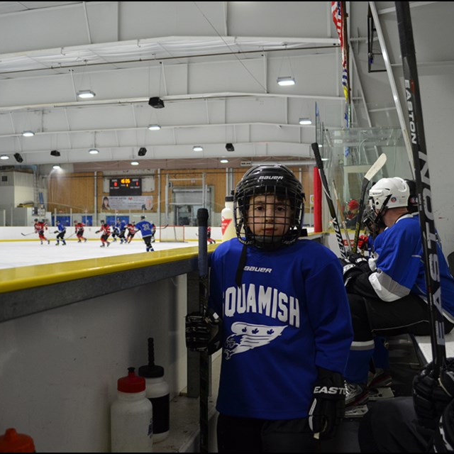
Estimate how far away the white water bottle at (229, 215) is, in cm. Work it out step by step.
Endpoints: (227, 195), (228, 240)
Actual size ≈ 30.6 cm
Apparent size = sqrt((228 - 227)^2 + (240 - 195)^2) = 45 px
Focal length ≈ 480 px
Distance = focal length * actual size / apparent size = 480 * 30.6 / 45 = 326.4 cm
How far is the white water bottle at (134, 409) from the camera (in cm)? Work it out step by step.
Endpoints: (131, 367), (131, 452)
Actual size ≈ 22.0 cm
Apparent size = 452 - 367 = 85 px
Distance = focal length * actual size / apparent size = 480 * 22.0 / 85 = 124.2 cm
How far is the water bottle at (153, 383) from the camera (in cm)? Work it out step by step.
Endpoints: (147, 340), (168, 432)
Actual size ≈ 27.2 cm
Apparent size = sqrt((168 - 147)^2 + (432 - 340)^2) = 94 px
Distance = focal length * actual size / apparent size = 480 * 27.2 / 94 = 138.9 cm
